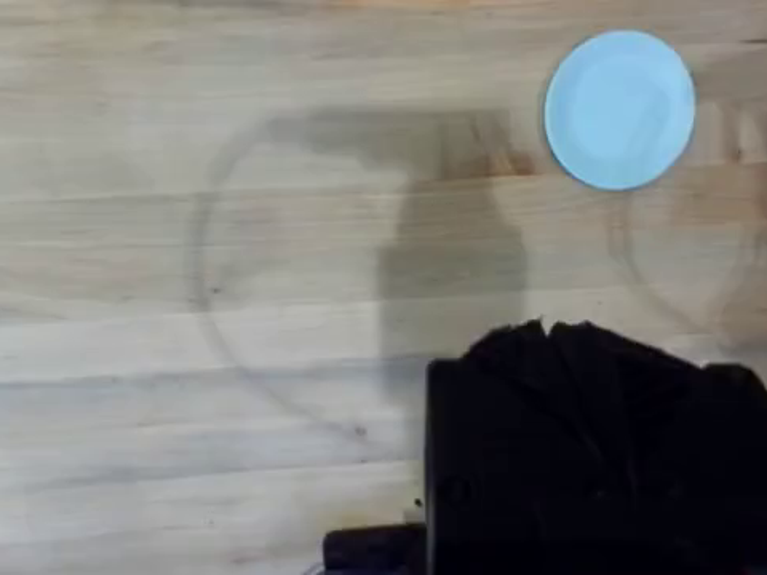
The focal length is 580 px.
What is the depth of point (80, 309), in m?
0.446
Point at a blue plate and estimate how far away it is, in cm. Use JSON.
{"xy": [619, 109], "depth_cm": 44.0}
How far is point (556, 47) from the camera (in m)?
0.433
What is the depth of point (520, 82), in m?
0.436
